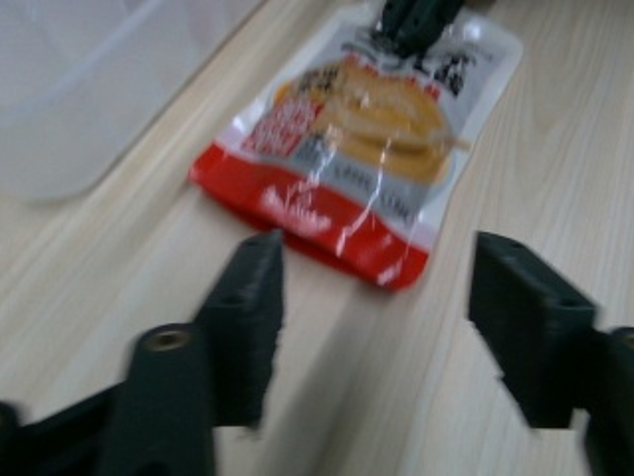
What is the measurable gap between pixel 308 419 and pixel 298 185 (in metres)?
0.080

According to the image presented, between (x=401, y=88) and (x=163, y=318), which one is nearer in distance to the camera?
(x=163, y=318)

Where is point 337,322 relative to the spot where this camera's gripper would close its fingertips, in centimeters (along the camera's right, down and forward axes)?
(-0.9, 2.2, 3.6)

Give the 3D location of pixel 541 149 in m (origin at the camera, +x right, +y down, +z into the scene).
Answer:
(0.103, -0.040, 0.191)

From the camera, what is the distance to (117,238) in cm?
15.9

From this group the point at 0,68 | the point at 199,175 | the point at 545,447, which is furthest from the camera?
the point at 0,68

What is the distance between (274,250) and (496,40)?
0.657 ft

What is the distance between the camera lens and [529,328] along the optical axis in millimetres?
73

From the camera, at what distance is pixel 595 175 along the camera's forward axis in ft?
0.609

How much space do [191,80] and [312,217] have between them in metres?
0.094

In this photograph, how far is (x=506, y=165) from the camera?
0.185m

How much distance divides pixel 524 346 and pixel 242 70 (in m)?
0.175

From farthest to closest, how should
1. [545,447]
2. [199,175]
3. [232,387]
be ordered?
[199,175]
[545,447]
[232,387]

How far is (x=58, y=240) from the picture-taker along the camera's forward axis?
0.157 metres

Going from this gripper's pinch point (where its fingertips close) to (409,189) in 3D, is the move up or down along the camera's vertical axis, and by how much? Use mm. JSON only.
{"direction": "up", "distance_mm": 27}

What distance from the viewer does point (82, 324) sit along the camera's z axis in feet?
0.473

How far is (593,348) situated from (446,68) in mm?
174

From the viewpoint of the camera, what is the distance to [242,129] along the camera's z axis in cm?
17.9

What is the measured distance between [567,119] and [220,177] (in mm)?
165

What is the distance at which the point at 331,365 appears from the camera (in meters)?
0.142

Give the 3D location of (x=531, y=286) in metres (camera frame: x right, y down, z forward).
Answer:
(0.038, 0.009, 0.074)

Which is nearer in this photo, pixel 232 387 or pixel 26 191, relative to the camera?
pixel 232 387

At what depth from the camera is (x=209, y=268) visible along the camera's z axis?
0.156 meters

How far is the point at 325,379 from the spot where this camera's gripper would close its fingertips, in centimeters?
4.9

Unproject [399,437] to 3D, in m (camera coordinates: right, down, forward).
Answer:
(0.026, 0.062, 0.133)

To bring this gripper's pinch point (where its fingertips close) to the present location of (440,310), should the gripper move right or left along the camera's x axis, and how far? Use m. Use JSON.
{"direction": "right", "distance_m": 0.029}

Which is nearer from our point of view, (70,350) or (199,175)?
(70,350)
